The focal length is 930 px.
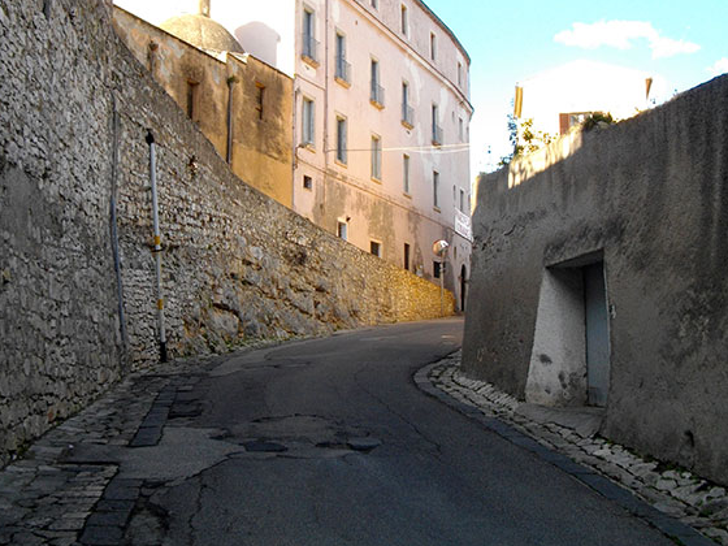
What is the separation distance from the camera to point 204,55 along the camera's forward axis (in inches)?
1009

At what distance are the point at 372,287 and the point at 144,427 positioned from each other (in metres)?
19.4

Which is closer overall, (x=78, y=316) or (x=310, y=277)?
(x=78, y=316)

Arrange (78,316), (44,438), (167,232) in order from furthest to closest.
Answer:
(167,232)
(78,316)
(44,438)

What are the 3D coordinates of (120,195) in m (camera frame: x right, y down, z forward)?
(-3.69, -1.17, 13.90)

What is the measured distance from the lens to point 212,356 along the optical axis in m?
16.8

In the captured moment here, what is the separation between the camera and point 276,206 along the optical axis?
22.1 meters

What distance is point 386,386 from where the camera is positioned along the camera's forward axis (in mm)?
12533

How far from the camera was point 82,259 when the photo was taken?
11.1 m

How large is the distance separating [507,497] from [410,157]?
34.6m

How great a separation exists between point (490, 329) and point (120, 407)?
17.1ft

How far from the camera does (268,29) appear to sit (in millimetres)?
31323

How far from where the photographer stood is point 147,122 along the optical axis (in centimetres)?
1503

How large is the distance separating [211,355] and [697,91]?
11.2 metres

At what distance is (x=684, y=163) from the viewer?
781cm

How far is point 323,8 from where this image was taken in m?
33.0

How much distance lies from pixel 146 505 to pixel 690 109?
5.33m

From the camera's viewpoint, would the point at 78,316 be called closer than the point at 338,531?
No

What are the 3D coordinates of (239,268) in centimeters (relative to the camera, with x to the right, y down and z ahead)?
(-263, -10, 1959)

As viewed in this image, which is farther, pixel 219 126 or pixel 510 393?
pixel 219 126

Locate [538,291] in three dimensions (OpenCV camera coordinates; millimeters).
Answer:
(2102, 223, 11245)

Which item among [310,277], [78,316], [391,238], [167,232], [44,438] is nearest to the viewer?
[44,438]

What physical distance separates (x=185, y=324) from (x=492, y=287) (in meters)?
6.06
